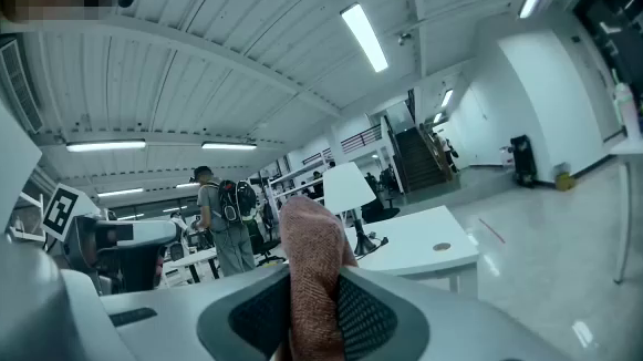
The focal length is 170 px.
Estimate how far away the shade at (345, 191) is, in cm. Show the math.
Actual size ≈ 17.9 cm
Opposite edges: (333, 167), (353, 207)
Apparent size = √((353 - 333)² + (207 - 167)²) = 45 px
Distance from the camera = focal length × actual size / apparent size = 170 × 17.9 / 45 = 67.6 cm
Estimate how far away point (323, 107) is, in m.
3.203
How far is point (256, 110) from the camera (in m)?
2.947
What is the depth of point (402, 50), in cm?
218.7
